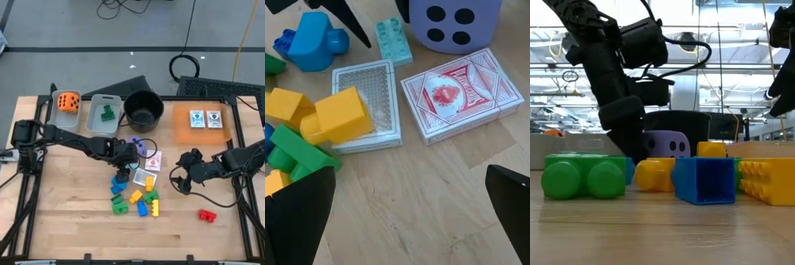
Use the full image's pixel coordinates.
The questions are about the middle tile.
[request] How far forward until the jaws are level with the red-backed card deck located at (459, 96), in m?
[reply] 0.116 metres
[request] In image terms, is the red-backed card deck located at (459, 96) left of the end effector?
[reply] no
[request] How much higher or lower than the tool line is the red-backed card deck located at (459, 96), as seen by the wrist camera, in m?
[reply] up by 0.013 metres
